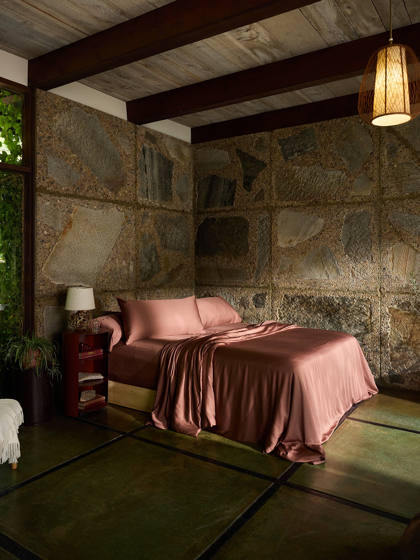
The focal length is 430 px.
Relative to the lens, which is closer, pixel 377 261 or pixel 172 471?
pixel 172 471

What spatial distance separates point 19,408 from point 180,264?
3.14m

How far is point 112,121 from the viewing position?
455cm

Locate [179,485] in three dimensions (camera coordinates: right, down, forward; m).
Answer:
(-0.18, 1.19, 2.48)

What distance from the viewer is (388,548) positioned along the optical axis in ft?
6.33

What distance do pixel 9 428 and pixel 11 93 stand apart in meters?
2.78

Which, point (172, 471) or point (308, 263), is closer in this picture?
point (172, 471)

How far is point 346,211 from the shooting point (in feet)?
15.3

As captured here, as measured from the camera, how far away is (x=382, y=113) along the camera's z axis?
2264mm

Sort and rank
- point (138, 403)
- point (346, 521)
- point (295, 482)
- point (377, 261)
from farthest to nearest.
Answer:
point (377, 261)
point (138, 403)
point (295, 482)
point (346, 521)

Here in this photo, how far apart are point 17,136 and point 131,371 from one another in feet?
7.51

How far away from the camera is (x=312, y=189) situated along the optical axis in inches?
191

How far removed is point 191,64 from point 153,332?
2434mm

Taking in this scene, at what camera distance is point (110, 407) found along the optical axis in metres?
3.85

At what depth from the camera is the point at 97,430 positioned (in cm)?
329

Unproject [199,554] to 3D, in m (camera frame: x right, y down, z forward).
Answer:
(-0.05, 1.21, 1.90)

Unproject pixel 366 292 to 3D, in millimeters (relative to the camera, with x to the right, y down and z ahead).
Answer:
(1658, 135, 4555)

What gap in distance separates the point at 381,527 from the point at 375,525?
30 mm

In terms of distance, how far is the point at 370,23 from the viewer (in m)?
3.11

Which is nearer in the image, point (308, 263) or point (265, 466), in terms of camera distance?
point (265, 466)

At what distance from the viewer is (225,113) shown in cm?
511

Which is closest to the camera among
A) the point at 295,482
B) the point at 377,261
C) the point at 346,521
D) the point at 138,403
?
the point at 346,521

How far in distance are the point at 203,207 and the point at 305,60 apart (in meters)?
2.41
